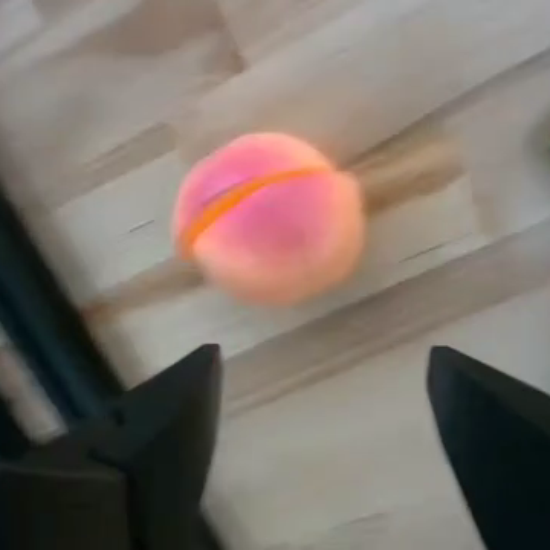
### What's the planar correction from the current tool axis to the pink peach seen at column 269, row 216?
To center the pink peach seen at column 269, row 216 on the tool axis, the gripper moves 13 millimeters left and 26 millimeters up.

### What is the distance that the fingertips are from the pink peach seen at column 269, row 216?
Around 46 millimeters to the pink peach seen at column 269, row 216.

